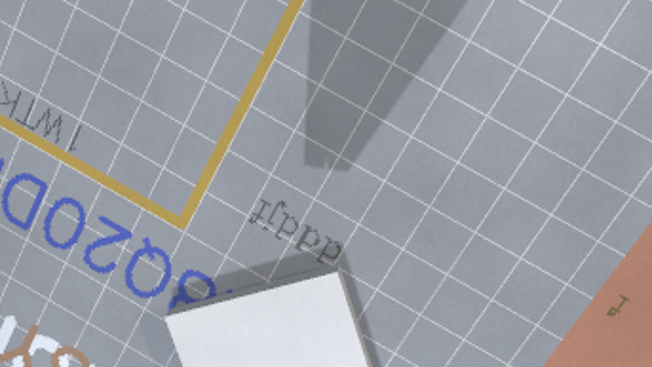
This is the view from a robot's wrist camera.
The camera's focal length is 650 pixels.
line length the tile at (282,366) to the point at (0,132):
4 inches
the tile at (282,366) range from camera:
6 inches
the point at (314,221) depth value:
6 inches
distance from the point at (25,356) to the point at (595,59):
6 inches
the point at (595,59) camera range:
6 inches
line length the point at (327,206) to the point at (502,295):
2 inches
